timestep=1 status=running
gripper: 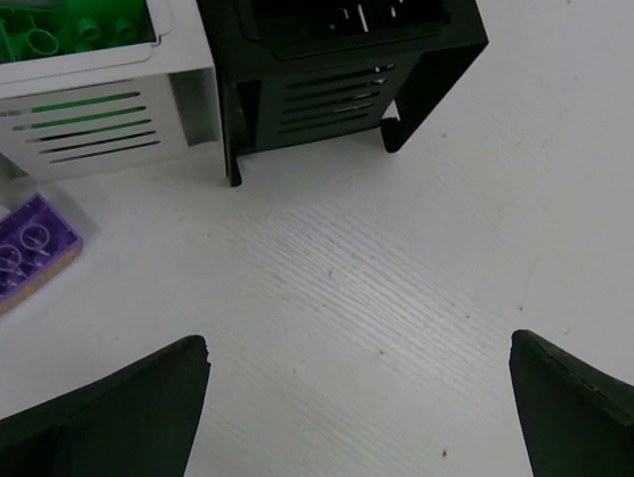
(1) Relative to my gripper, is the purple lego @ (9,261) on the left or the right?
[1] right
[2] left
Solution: [2] left
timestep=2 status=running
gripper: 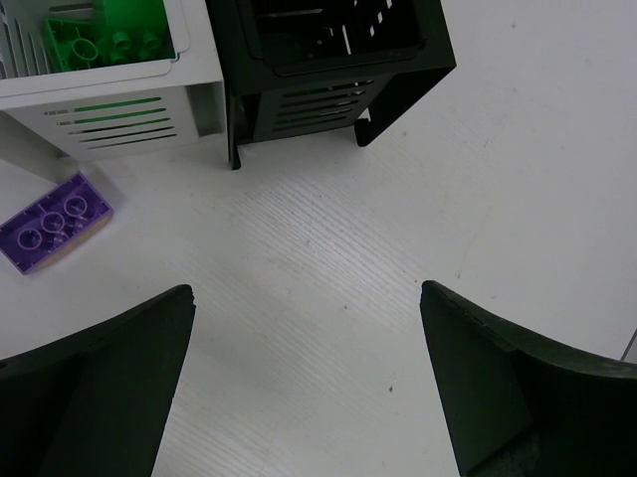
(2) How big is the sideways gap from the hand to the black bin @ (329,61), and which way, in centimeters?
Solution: 1.0 cm to the right
